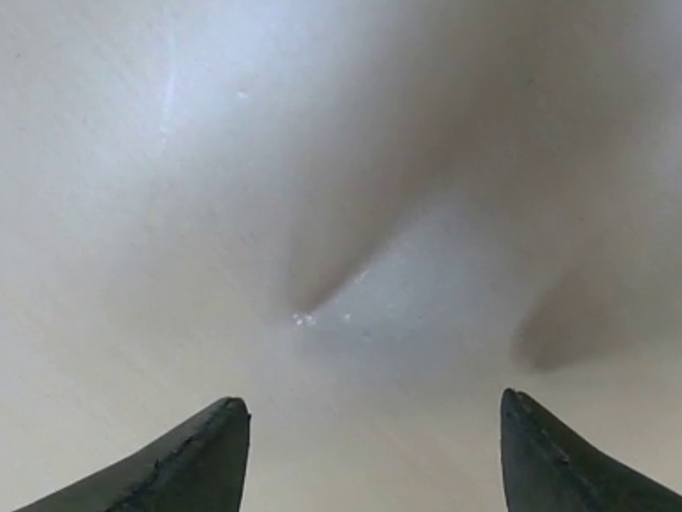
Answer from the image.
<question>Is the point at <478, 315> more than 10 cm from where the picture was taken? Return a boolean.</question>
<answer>true</answer>
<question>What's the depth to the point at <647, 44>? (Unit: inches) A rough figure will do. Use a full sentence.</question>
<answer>From the lens, the point at <647, 44> is about 5 in away.</answer>
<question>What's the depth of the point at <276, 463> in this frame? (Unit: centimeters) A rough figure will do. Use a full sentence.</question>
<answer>Relative to the camera, the point at <276, 463> sits at a depth of 19 cm.</answer>
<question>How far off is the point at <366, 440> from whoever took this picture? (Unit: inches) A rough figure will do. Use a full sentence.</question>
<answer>Along the camera's viewing axis, the point at <366, 440> is 7 in out.</answer>
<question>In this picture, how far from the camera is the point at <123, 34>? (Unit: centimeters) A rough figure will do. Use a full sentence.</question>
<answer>The point at <123, 34> lies at roughly 14 cm from the camera.</answer>
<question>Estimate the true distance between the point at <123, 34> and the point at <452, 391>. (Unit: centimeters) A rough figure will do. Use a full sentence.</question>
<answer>The point at <452, 391> lies at a distance from the point at <123, 34> of about 10 cm.</answer>
